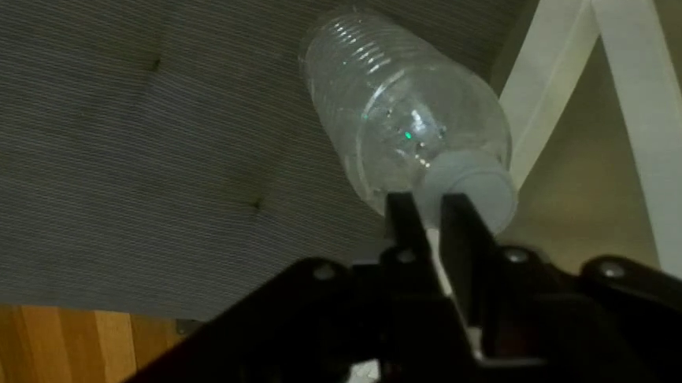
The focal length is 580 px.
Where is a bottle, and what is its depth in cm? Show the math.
Position in the image: (409, 112)
Edges: (340, 157), (489, 86)
Apparent size = sqrt((489 - 340)**2 + (157 - 86)**2) = 165 px
Actual size ~ 6.0 cm
Distance from the camera = focal length * actual size / apparent size = 580 * 6.0 / 165 = 21.1 cm
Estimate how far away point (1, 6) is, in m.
0.306
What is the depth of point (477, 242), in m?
0.138
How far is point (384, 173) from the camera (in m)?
0.196
